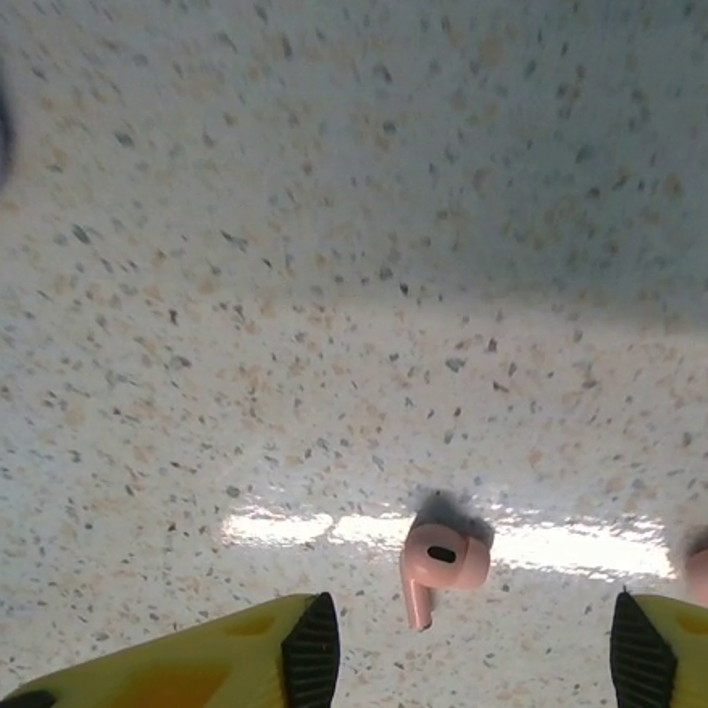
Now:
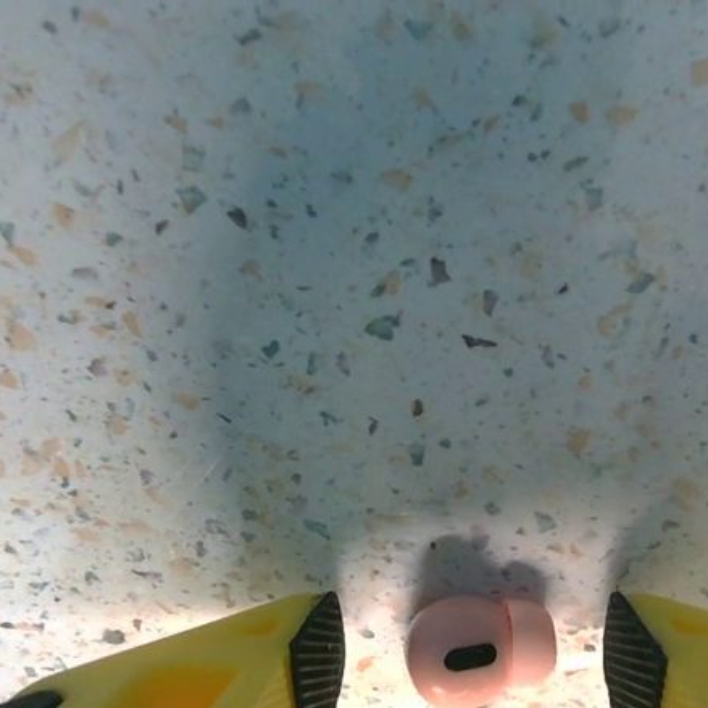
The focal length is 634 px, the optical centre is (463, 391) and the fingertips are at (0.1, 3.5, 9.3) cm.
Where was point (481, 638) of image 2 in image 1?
[450, 547]
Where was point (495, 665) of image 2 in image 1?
[453, 565]
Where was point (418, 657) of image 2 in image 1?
[412, 546]
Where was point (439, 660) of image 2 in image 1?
[424, 548]
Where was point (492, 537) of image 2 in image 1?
[472, 499]
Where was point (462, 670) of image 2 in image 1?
[435, 558]
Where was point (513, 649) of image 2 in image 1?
[464, 560]
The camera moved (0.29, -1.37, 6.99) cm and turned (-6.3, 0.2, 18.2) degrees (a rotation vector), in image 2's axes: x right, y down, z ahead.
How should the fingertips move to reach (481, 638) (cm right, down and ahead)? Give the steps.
In image 1: (450, 547)
Lens distortion: small
Without the rotation = (450, 547) rotated by (6.3, -0.2, -18.2) degrees = (486, 473)
Parallax in y = 473 - 638 = -165 px
Pixels from centre = 473 - 391 = 82 px
Depth = (focal length × move down - pixels from centre × move ahead) / parallax = (634 × (-1.37) - 82 × 6.99) / (-165) = (-868.58 - 573.18) / (-165) = -1441.76 / (-165) = 8.7 cm
Right of the camera = (x - centre x) × depth / focal length = (481 - 463) × 8.7 / 634 = 0.2 cm
Down from the camera = (y - centre y) × depth / focal length = (638 - 391) × 8.7 / 634 = 3.4 cm
From the fingertips = (right, down, depth) - fingertips = (0.2, 3.4, 8.7) - (0.1, 3.5, 9.3) = (0.1, -0.1, -0.6) cm
Between the fingers? yes
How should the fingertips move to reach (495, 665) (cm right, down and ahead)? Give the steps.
In image 1: (453, 565)
Lens distortion: small
Without the rotation = (453, 565) rotated by (6.3, -0.2, -18.2) degrees = (494, 488)
Parallax in y = 488 - 665 = -177 px
Pixels from centre = 488 - 391 = 97 px
Depth = (focal length × move down - pixels from centre × move ahead) / parallax = (634 × (-1.37) - 97 × 6.99) / (-177) = (-868.58 - 678.03) / (-177) = -1546.61 / (-177) = 8.7 cm
Right of the camera = (x - centre x) × depth / focal length = (495 - 463) × 8.7 / 634 = 0.4 cm
Down from the camera = (y - centre y) × depth / focal length = (665 - 391) × 8.7 / 634 = 3.8 cm
From the fingertips = (right, down, depth) - fingertips = (0.4, 3.8, 8.7) - (0.1, 3.5, 9.3) = (0.3, 0.3, -0.6) cm
Between the fingers? yes
